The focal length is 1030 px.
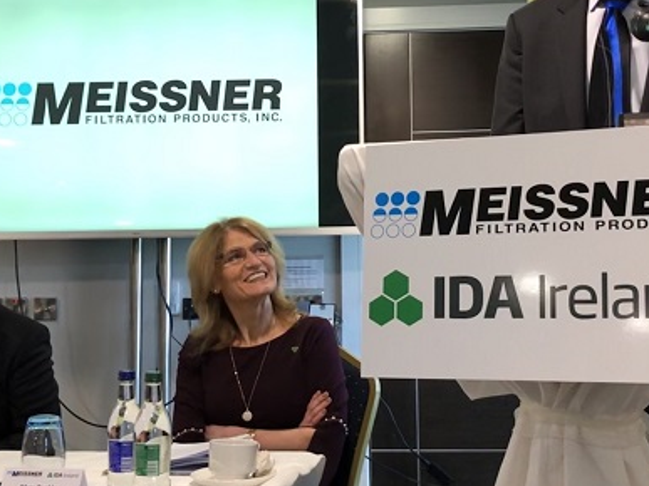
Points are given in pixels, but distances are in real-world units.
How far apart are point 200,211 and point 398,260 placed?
2.65 metres

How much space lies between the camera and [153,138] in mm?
3993

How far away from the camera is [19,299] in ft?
14.1

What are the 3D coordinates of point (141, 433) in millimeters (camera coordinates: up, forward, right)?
(-313, 1719, -301)

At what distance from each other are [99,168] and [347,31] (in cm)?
110

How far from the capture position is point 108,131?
4.01 meters

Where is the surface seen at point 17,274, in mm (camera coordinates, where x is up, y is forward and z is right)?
(-127, 4313, -1274)

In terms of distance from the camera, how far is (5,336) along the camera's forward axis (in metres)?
2.72

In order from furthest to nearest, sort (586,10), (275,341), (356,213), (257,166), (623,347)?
(257,166) > (275,341) > (586,10) > (356,213) > (623,347)

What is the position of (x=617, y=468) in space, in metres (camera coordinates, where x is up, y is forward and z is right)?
(-0.30, 1.36, 0.39)

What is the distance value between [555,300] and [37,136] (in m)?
3.10

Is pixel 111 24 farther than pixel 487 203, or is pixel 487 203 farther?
pixel 111 24

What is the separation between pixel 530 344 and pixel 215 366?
165 centimetres

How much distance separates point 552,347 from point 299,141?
108 inches

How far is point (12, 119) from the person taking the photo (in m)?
4.03

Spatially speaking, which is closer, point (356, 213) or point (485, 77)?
point (356, 213)

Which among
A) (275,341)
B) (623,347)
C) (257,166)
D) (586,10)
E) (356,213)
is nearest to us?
(623,347)

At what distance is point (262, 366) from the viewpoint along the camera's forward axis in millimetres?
2794

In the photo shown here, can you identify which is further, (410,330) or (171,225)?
(171,225)

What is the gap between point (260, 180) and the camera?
3956 mm

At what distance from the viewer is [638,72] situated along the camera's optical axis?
1828mm

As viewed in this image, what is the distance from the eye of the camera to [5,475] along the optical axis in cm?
161

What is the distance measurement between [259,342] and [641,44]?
1.42 meters
